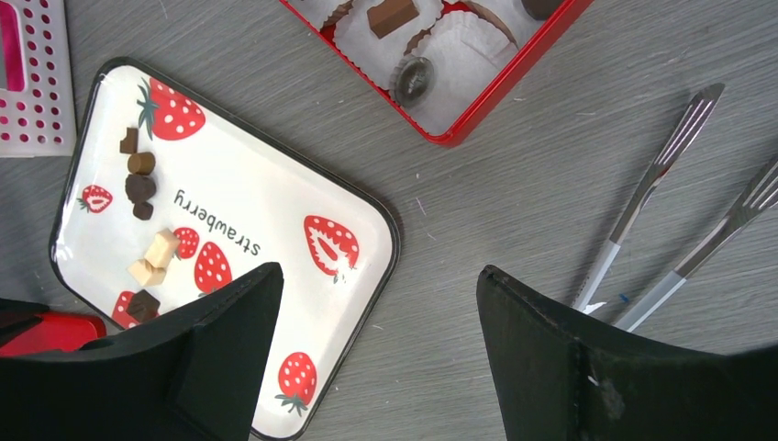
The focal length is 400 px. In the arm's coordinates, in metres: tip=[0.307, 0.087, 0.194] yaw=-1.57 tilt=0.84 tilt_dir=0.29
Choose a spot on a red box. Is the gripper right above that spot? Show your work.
Red box: at (462, 129)
Going straight down, the gripper lands at: (449, 230)
Gap right in the picture: about 0.016 m
Gap up in the picture: about 0.073 m
Picture right, in the arm's axes = (cos(yaw), sin(yaw)) = (cos(-1.57), sin(-1.57)) = (0.001, -1.000)
Picture up, in the arm's axes = (-sin(yaw), cos(yaw)) = (1.000, 0.001)
Move = gap right * picture right + gap up * picture up = 0.016 * (0.001, -1.000) + 0.073 * (1.000, 0.001) = (0.073, -0.016) m
Target = tip + move = (0.307, 0.087) + (0.073, -0.016) = (0.380, 0.071) m
Length of the move = sqrt(0.073^2 + (-0.016)^2) = 0.075 m
Lined up (within 0.02 m)? 0.075 >= 0.02, so no
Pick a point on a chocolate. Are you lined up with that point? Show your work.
Chocolate: at (390, 17)
Going straight down, the gripper lands at: (449, 230)
Gap right in the picture: about -0.042 m
Gap up in the picture: about 0.163 m
Picture right, in the arm's axes = (cos(yaw), sin(yaw)) = (cos(-1.57), sin(-1.57)) = (0.001, -1.000)
Picture up, in the arm's axes = (-sin(yaw), cos(yaw)) = (1.000, 0.001)
Move = gap right * picture right + gap up * picture up = -0.042 * (0.001, -1.000) + 0.163 * (1.000, 0.001) = (0.163, 0.042) m
Target = tip + move = (0.307, 0.087) + (0.163, 0.042) = (0.470, 0.129) m
Length of the move = sqrt(0.163^2 + 0.042^2) = 0.168 m
Lined up (within 0.02 m)? 0.168 >= 0.02, so no
